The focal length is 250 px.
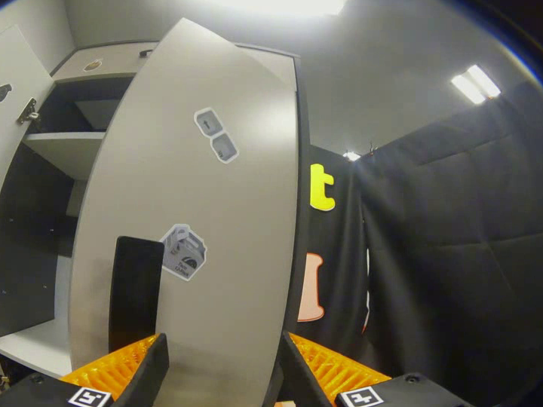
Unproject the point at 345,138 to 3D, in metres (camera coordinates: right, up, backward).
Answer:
(0.463, 0.459, -1.397)

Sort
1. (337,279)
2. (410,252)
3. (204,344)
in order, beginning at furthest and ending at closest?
(337,279), (410,252), (204,344)

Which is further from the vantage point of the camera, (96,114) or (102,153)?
(96,114)

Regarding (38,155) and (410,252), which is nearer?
(38,155)

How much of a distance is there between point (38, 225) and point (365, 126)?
5.216 feet

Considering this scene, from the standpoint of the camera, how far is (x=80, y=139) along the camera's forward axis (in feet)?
1.132

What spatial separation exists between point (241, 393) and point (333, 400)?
0.274 m

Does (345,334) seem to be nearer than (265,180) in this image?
No

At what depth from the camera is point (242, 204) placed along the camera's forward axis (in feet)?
1.021

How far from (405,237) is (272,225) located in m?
0.821

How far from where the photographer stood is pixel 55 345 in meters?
0.260

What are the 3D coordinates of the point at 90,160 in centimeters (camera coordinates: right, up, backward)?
(-40.9, 13.1, -43.6)

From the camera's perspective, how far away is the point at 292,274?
0.315 meters

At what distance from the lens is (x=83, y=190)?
54.2 cm

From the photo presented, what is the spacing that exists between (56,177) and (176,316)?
571 millimetres

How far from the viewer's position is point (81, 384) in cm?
4.8

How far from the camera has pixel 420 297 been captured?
2.434 ft

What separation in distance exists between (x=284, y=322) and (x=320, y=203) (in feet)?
2.922

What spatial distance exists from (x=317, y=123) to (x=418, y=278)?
40.82 inches

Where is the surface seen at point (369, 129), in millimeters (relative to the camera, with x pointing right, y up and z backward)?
(610, 518, -1324)

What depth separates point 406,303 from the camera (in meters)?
0.795

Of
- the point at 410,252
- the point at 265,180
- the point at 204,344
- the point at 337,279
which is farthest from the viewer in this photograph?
the point at 337,279

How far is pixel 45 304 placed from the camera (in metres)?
0.379
